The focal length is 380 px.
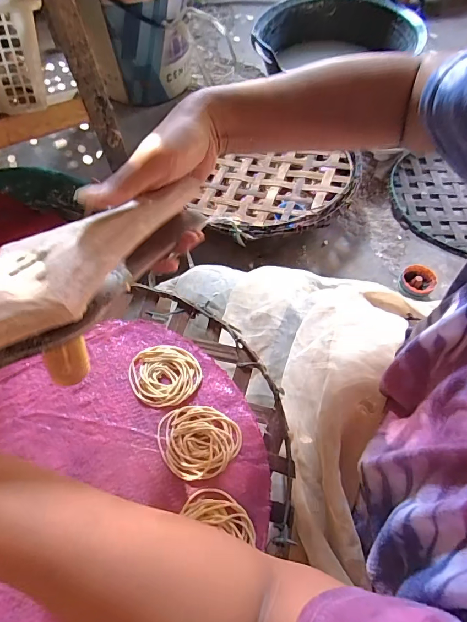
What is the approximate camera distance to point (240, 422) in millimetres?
388

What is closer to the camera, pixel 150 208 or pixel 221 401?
pixel 150 208

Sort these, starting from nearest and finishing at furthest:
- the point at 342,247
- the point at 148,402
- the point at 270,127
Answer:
the point at 270,127, the point at 148,402, the point at 342,247

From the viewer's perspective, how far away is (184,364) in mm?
417

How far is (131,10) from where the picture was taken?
0.929 metres

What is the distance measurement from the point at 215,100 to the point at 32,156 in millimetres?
946

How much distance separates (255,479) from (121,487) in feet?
0.415

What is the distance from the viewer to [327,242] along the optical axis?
83.5 centimetres

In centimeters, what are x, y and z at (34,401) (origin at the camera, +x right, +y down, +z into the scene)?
(-20.7, 9.4, 39.9)

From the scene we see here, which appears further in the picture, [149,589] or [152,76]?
[152,76]

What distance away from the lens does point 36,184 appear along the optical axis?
0.776m

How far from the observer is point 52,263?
0.801ft

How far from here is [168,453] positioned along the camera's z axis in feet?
1.222

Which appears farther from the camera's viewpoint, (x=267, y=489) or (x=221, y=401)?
(x=221, y=401)

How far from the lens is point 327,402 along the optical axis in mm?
409

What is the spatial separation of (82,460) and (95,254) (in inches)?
8.81

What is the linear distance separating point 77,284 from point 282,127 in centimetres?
22.7

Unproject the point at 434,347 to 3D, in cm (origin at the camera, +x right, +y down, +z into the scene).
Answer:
(17.0, 3.1, 32.2)

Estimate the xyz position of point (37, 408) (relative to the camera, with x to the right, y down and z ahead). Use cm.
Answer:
(-20.2, 10.1, 39.4)

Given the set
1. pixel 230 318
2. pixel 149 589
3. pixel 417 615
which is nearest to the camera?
pixel 417 615

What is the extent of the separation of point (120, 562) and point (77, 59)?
0.736m

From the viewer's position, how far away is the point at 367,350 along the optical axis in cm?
44.5

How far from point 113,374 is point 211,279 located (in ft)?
0.855
